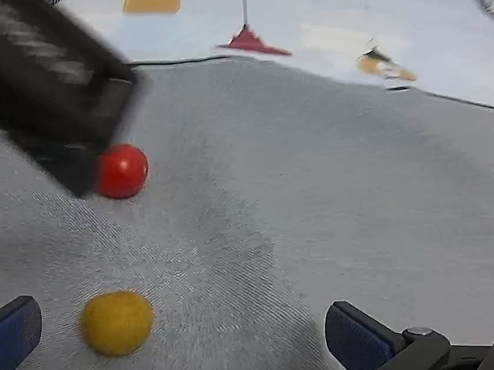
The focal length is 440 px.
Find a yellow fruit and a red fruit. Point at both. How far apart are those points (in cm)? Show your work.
Yellow fruit: at (117, 323), depth: about 15.6 cm
Red fruit: at (122, 170), depth: about 22.8 cm
Offset in the image plane: about 6.0 cm
Depth offset = 22.8 - 15.6 = 7.2 cm
Distance = sqrt(offset in the image plane^2 + depth offset^2) = sqrt(6.0^2 + 7.2^2) = 9.4 cm
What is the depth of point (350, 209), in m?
0.227
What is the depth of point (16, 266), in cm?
19.4
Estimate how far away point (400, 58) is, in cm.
40.2
